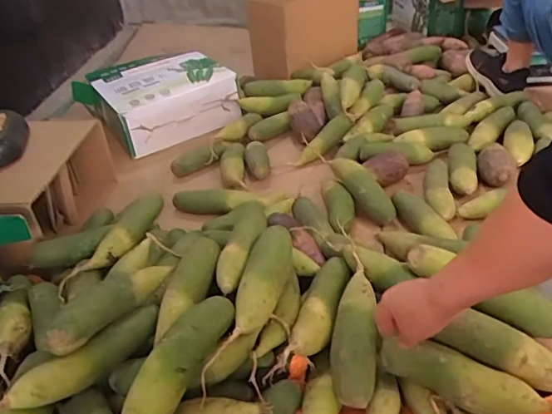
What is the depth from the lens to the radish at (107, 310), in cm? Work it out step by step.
Edge pixels: (50, 352), (171, 266)
Physical span across the line of sight: about 20.2 cm
Apparent span = sqrt((171 - 50)^2 + (352 - 266)^2) = 148 px
Focal length: about 490 px
Depth = focal length * physical span / apparent span = 490 * 20.2 / 148 = 66.9 cm
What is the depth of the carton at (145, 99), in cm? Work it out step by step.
Edge pixels: (92, 113), (236, 74)
Physical span across the line of sight: about 44.1 cm
Apparent span = sqrt((236 - 92)^2 + (113 - 74)^2) = 149 px
Depth = focal length * physical span / apparent span = 490 * 44.1 / 149 = 145.0 cm
